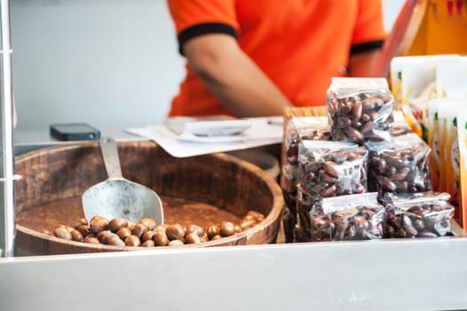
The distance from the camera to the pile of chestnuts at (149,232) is 155.2 centimetres.
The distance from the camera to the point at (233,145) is 193.9 centimetres.
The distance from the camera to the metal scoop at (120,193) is 175.4 centimetres.
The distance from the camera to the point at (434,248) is 145.9 centimetres.
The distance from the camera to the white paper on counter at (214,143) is 193.9 centimetres.
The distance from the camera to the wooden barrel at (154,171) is 191.1 centimetres.
